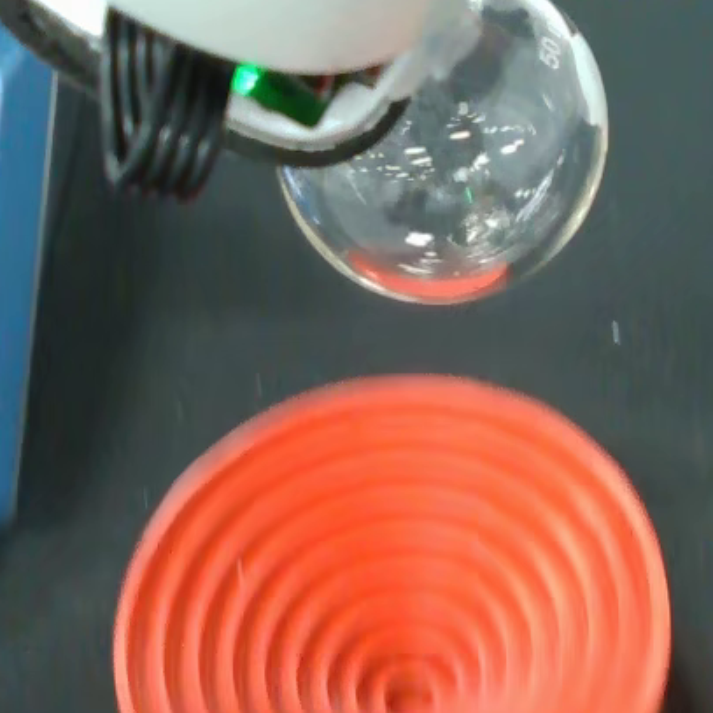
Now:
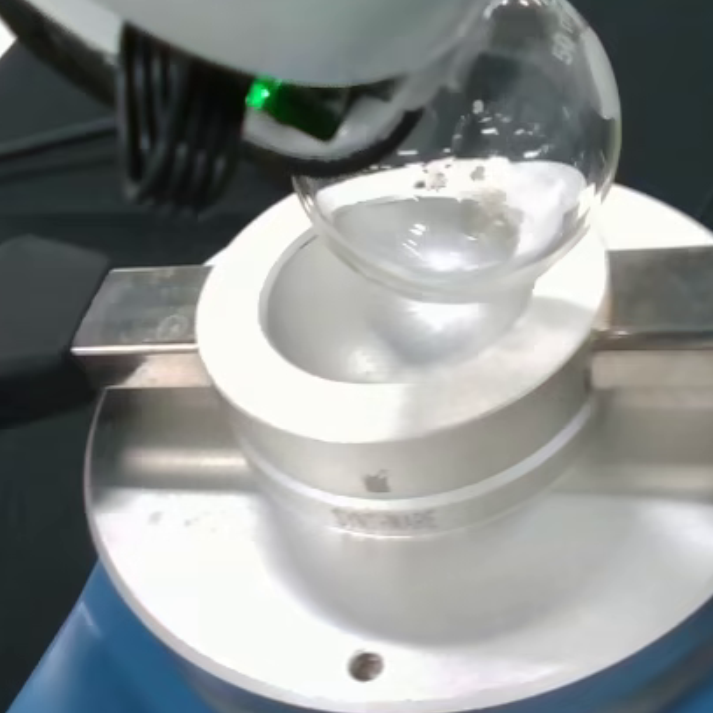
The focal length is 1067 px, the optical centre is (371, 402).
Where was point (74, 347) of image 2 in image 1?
out of view
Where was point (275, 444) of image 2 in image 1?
out of view
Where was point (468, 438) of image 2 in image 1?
out of view
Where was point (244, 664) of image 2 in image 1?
out of view
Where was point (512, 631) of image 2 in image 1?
out of view
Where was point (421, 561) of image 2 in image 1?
out of view
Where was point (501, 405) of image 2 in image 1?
out of view
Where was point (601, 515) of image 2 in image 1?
out of view
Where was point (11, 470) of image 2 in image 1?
out of view
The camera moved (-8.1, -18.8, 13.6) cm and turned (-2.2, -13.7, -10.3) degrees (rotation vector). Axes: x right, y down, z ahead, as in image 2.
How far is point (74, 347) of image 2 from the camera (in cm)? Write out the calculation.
In image 1: out of view, so can't triangulate
Estimated depth ≈ 21.2 cm
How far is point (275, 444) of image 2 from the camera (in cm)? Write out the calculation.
In image 1: out of view, so can't triangulate
Estimated depth ≈ 18.8 cm
